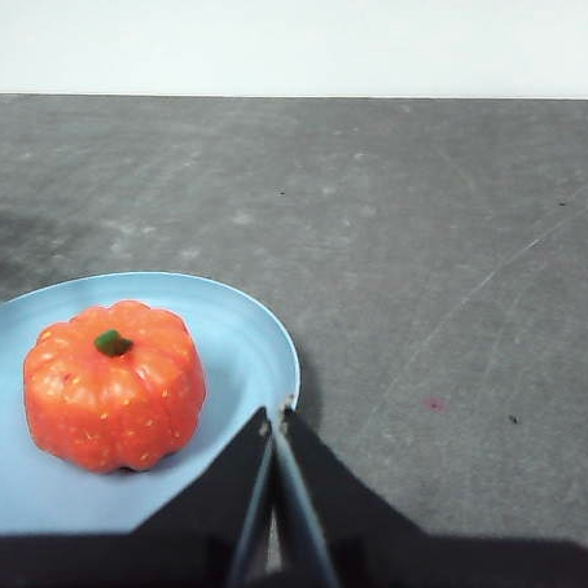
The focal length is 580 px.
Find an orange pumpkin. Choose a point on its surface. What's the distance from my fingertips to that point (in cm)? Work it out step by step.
Where the fingertips would meet: pixel (274, 421), depth ≈ 13.4 cm
Orange pumpkin: pixel (115, 389), depth ≈ 23.7 cm
Forward = object depth − fingertip depth = 23.7 − 13.4 = 10.3 cm
Right of the fingertips ≈ -6.4 cm
Down from the fingertips ≈ 0.7 cm
Straight-line distance = √(forward² + right² + down²) = √(10.3² + (-6.4)² + 0.7²) = 12.1 cm
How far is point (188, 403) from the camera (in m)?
0.254
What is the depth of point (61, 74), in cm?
80.3
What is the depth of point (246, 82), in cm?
75.2
